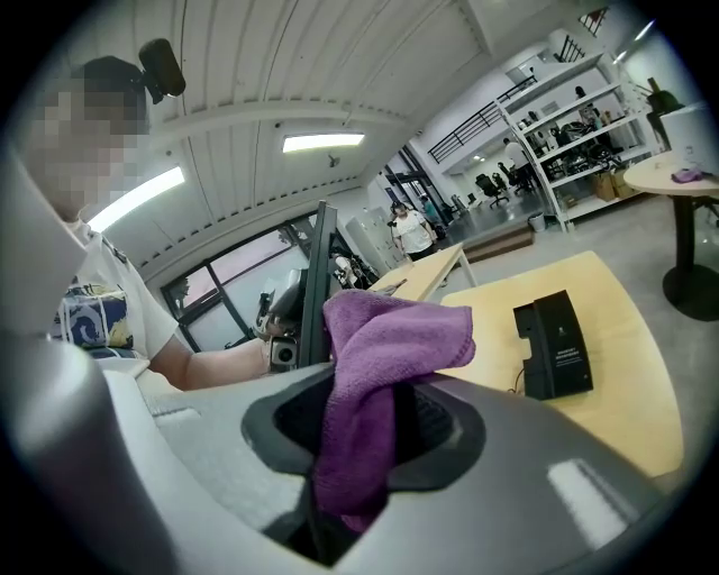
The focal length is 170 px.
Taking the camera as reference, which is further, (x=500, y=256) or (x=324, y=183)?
(x=324, y=183)

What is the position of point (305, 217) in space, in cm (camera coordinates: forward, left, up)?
(335.6, 123.5, 140.8)

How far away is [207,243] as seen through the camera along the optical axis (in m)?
2.054

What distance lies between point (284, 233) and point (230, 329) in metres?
2.015

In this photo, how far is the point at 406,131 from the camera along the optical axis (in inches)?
99.87

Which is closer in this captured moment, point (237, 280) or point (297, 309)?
point (297, 309)

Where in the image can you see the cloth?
[378, 361]

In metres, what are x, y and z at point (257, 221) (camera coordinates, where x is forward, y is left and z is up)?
(2.570, 1.825, 1.073)

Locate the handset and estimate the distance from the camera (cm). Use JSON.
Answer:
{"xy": [288, 297], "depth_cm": 16.2}

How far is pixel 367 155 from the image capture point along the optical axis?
3043 mm

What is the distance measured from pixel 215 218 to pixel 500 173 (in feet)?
30.444

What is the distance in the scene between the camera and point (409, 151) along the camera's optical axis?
6.111 m

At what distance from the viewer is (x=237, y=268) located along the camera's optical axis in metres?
2.553

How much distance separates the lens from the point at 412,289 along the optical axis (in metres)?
1.022

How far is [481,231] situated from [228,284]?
473.7cm

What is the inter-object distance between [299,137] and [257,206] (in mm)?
1672

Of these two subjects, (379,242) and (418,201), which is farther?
(418,201)

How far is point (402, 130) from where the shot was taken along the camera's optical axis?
2534 millimetres

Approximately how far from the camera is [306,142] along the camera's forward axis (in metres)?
1.474
